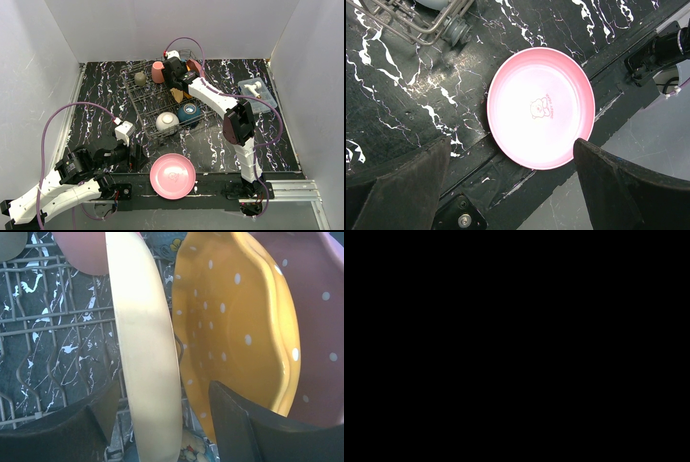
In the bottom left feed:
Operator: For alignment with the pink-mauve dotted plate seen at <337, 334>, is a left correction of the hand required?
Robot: no
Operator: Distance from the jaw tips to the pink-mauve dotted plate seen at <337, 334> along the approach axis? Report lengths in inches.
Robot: 0.7 in
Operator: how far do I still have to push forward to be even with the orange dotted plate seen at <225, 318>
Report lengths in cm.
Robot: 5.6 cm
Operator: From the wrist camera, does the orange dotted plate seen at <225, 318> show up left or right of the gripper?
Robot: right
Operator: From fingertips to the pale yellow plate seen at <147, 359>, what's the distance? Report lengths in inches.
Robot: 1.7 in
